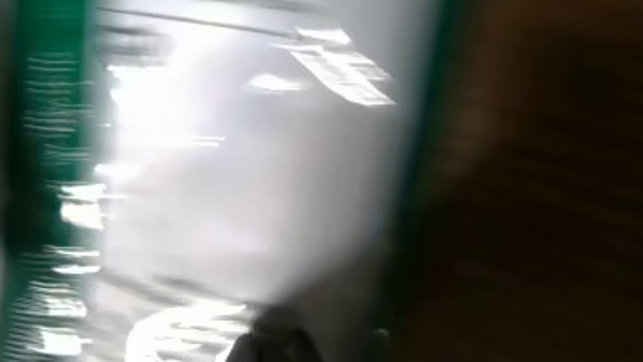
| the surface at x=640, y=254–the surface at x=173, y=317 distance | 7.1 centimeters |
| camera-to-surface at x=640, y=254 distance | 8.2 centimeters |
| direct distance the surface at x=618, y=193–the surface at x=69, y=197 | 8.5 centimeters |
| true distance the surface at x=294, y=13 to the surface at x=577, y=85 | 3.9 centimeters |
